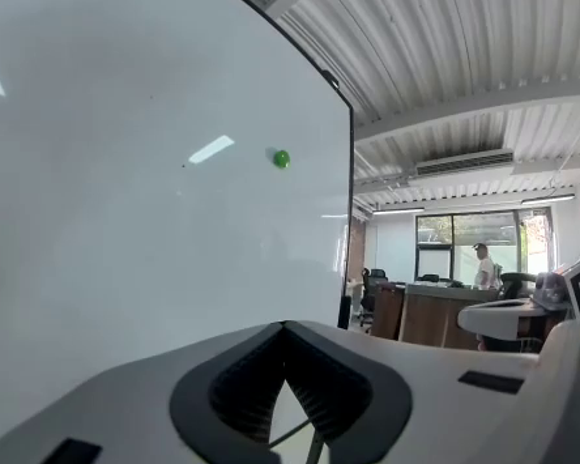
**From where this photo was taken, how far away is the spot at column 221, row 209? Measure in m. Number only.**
0.251

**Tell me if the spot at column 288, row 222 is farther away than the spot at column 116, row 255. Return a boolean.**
True

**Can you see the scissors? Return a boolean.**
False

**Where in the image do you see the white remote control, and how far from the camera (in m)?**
White remote control not found

